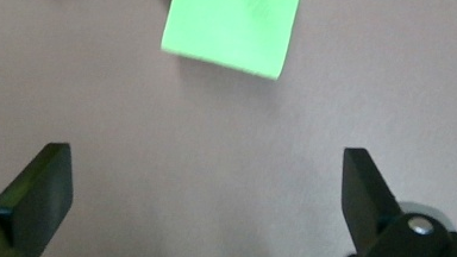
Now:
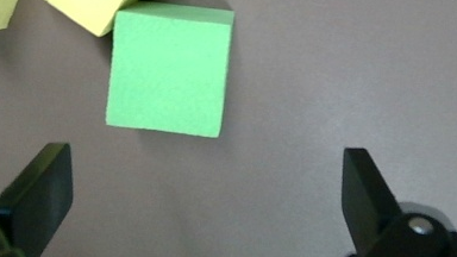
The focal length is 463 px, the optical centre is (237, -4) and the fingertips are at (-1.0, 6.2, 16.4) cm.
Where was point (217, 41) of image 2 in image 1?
out of view
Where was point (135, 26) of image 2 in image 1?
out of view
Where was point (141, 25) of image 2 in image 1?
out of view
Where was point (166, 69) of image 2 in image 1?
out of view
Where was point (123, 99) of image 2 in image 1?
[183, 23]
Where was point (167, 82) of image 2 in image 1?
[233, 11]
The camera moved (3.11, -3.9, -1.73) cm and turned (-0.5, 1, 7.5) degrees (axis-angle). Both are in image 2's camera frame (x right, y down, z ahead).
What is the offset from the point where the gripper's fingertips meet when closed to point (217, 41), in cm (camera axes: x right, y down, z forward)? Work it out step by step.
Same point in image 1: out of view, so can't triangulate
Depth ≈ 23.7 cm
Right of the camera = (x − centre x) × depth ÷ focal length = (217 − 237) × 23.7 ÷ 463 = -1.0 cm
Down from the camera = (y − centre y) × depth ÷ focal length = (41 − (-4)) × 23.7 ÷ 463 = 2.3 cm
Offset = (right, down, depth) − fingertips = (-1.0, 2.3, 23.7) − (-1.0, 6.2, 16.4) = (0.0, -3.9, 7.3) cm
Between the fingers? no
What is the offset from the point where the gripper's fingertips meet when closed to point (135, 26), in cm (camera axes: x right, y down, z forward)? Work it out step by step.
Same point in image 1: out of view, so can't triangulate
Depth ≈ 23.5 cm
Right of the camera = (x − centre x) × depth ÷ focal length = (135 − 237) × 23.5 ÷ 463 = -5.2 cm
Down from the camera = (y − centre y) × depth ÷ focal length = (26 − (-4)) × 23.5 ÷ 463 = 1.5 cm
Offset = (right, down, depth) − fingertips = (-5.2, 1.5, 23.5) − (-1.0, 6.2, 16.4) = (-4.2, -4.7, 7.1) cm
Between the fingers? no
